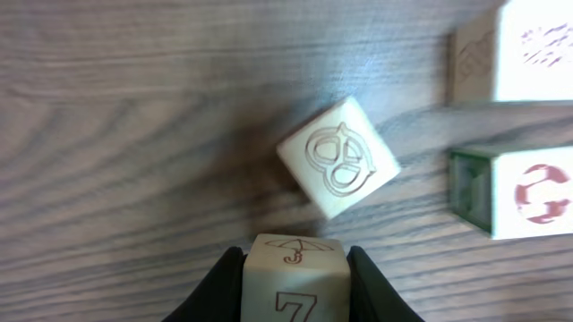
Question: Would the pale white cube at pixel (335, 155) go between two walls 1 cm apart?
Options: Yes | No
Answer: No

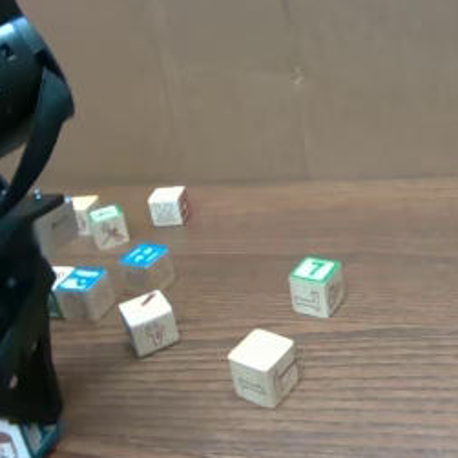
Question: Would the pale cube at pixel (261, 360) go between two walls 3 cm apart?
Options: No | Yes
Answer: No

